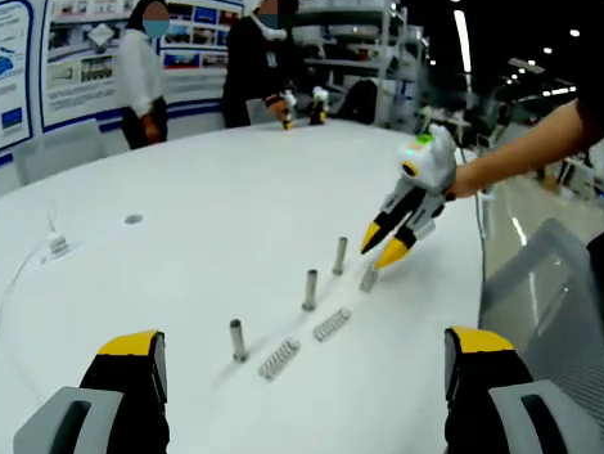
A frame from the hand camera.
Depth comparison of point (506, 166) and point (522, 214): the farther is point (522, 214).
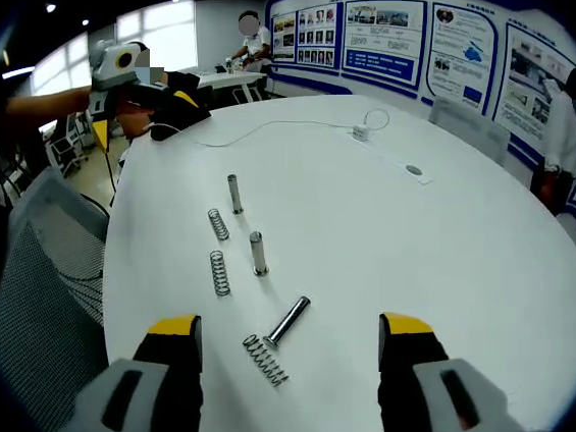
Depth comparison of point (442, 214) and point (227, 343): the farther is point (442, 214).
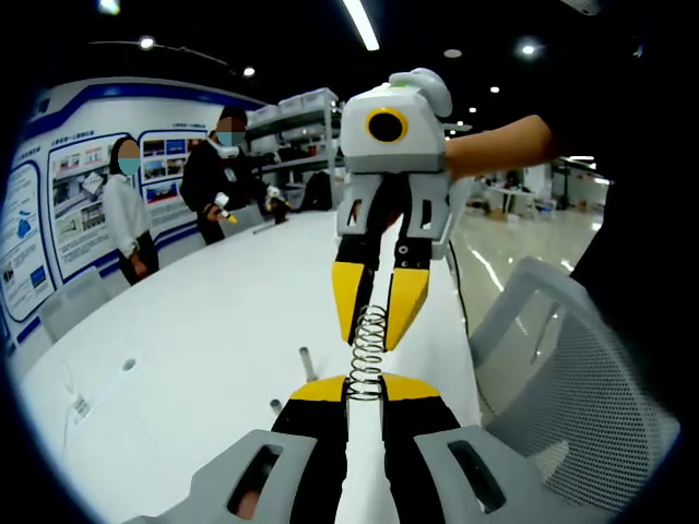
Depth comparison of point (221, 380) and point (334, 108): the farther is point (334, 108).
